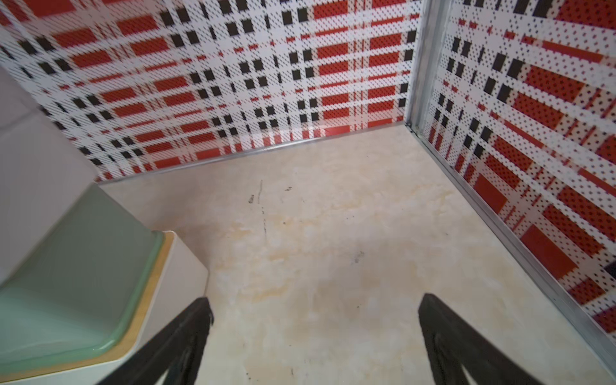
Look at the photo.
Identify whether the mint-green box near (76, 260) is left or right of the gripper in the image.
Left

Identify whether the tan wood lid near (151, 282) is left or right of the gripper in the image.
Left

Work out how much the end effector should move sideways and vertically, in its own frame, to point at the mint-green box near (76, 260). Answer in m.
Left 0.190 m, down 0.038 m

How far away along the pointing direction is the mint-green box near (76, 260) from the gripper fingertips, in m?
Around 0.068 m

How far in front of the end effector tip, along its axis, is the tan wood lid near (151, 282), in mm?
Around 101 mm

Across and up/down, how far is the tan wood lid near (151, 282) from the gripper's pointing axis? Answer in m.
Left 0.171 m, down 0.099 m

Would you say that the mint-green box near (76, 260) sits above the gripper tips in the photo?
Yes

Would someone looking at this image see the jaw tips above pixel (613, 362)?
Yes

